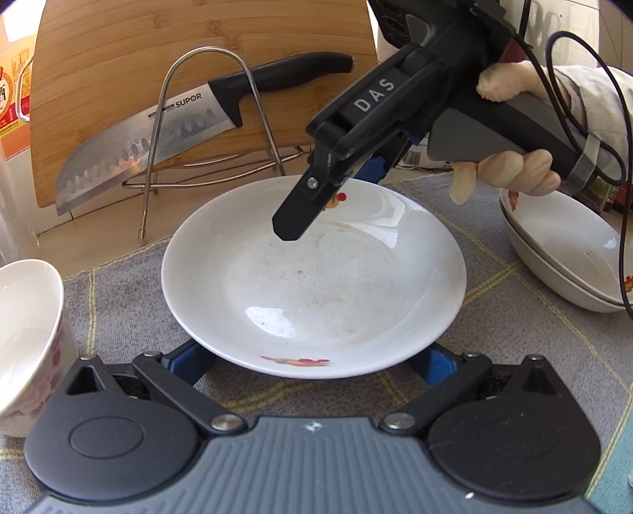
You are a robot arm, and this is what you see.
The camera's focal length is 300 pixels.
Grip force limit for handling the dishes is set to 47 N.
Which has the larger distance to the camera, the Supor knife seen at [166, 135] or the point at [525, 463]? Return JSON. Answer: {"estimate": "Supor knife seen at [166, 135]"}
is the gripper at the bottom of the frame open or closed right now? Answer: Open, jaws apart
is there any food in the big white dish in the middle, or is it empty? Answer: The big white dish is empty, with no food in it.
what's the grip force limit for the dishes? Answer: 47 N
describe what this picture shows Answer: A gripper camera looks at a white dish on a grey cloth with yellow lines, with a second hand-held gripper reaching over it, bowls to either side, and a knife and wooden cutting board behind.
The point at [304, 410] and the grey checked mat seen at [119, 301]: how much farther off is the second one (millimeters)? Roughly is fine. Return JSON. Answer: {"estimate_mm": 44}
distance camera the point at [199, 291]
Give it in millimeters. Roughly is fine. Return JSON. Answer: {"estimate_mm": 151}
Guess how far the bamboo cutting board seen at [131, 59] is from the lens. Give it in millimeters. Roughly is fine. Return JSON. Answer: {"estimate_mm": 168}
